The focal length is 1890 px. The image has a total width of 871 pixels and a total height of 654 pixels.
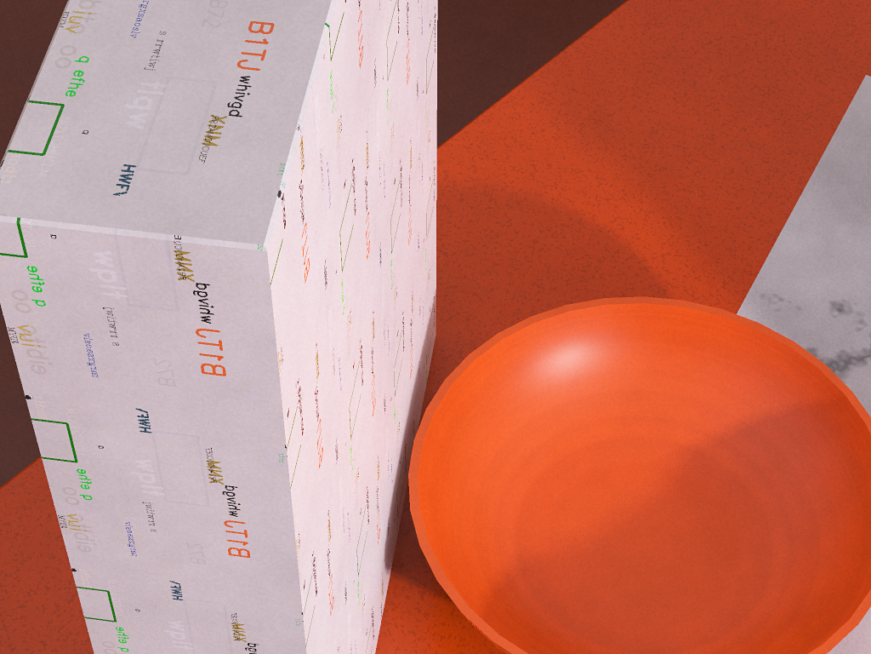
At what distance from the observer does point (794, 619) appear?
1.988 feet

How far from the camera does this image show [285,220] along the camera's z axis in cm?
35.8

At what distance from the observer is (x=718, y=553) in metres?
0.633

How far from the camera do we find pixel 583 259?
0.723 m

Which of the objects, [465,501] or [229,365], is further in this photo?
[465,501]

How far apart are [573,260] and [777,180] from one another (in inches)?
3.68

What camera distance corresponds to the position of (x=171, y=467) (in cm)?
40.1

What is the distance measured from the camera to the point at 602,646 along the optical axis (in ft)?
1.999

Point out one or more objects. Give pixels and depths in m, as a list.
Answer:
- bowl (646, 486): 0.650 m

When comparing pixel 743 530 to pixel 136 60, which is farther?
pixel 743 530

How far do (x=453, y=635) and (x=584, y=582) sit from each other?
4.7 centimetres

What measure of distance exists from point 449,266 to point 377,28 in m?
0.274

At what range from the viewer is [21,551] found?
63.8 centimetres

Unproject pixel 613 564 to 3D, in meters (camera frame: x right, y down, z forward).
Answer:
(0.060, 0.079, 0.630)

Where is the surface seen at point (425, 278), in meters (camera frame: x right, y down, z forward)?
(-0.003, -0.016, 0.636)

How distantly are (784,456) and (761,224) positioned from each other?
12.2 centimetres

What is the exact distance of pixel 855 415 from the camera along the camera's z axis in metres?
0.628

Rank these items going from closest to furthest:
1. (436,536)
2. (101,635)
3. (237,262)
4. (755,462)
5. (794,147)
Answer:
(237,262) < (101,635) < (436,536) < (755,462) < (794,147)
